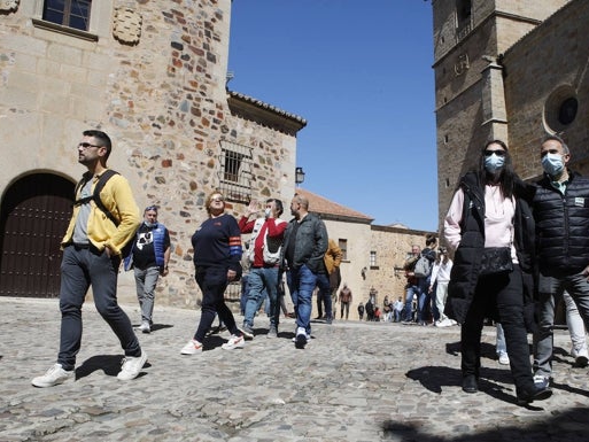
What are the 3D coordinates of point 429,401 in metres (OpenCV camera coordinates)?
(0.91, 1.21, 3.23)

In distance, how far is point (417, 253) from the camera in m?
10.6

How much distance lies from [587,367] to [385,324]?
6.10 metres

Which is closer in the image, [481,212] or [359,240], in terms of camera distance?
[481,212]

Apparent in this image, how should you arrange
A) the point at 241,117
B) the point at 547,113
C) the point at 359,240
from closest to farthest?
the point at 241,117, the point at 547,113, the point at 359,240

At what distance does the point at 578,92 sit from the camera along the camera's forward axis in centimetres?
1576

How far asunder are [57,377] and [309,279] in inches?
120

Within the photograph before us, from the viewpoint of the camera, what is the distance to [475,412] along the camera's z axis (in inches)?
116

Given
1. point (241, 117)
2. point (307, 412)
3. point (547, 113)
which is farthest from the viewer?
point (547, 113)

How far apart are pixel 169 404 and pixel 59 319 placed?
4683 mm

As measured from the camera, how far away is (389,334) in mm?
7298

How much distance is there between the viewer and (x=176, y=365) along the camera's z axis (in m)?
4.27

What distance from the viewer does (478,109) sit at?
2176 centimetres

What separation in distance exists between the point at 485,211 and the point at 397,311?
23.7 m

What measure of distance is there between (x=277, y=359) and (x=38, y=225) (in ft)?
24.1

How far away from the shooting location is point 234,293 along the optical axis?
40.0 ft

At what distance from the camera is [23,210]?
9751 mm

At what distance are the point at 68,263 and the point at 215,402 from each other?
151 cm

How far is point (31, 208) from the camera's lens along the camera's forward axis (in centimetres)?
983

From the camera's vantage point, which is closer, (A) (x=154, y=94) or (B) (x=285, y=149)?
(A) (x=154, y=94)

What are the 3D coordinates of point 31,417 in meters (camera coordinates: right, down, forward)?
(-1.47, 1.10, 2.71)

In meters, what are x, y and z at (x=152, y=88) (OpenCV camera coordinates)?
(-3.19, -2.96, 10.84)

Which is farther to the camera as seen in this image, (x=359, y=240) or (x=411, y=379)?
(x=359, y=240)
